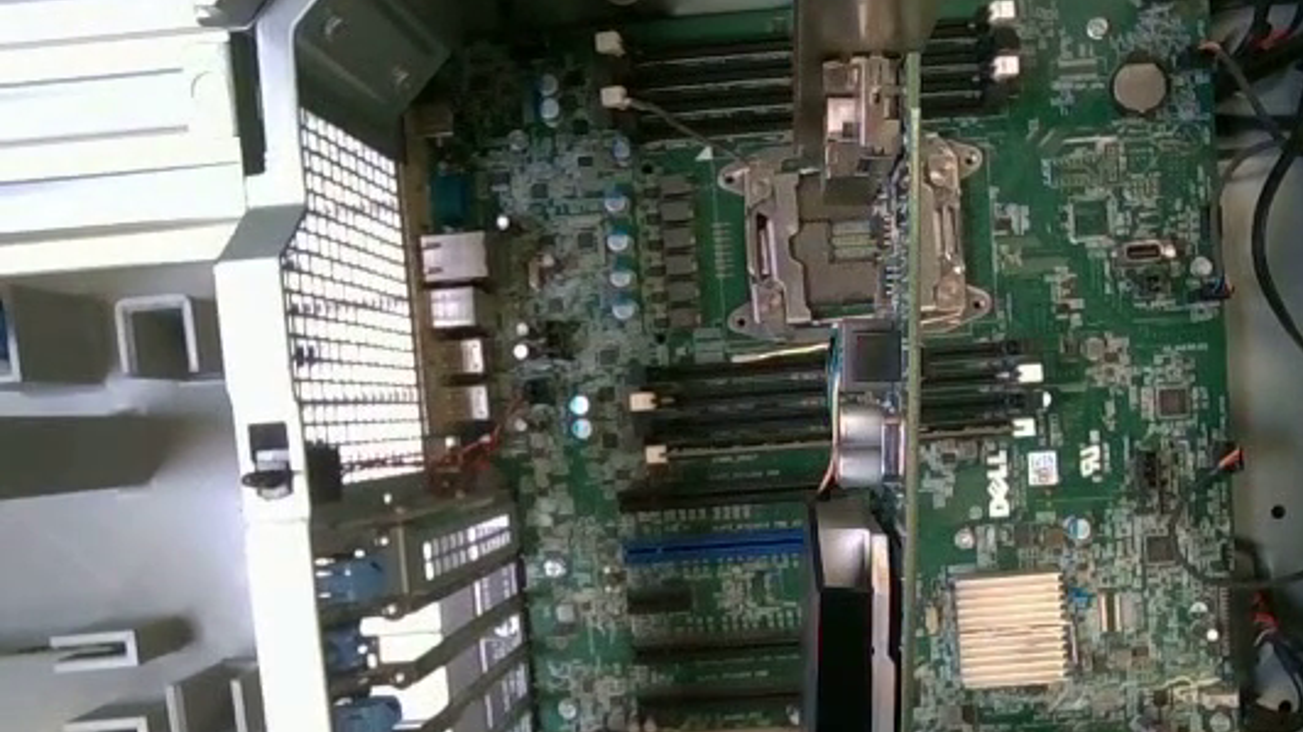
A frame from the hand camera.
Question: Measuring sideways from the green motherboard @ column 1103, row 275, which edge of the frame, right or left, could a ruler reach only in the longest distance?
Answer: left

Question: Which direction, right or left, would a camera pan that heads away from the finned silver heatsink?
Answer: left

Question: If this photo were printed and then turned round through a half circle, which side would the finned silver heatsink be on, right or left?
Answer: left

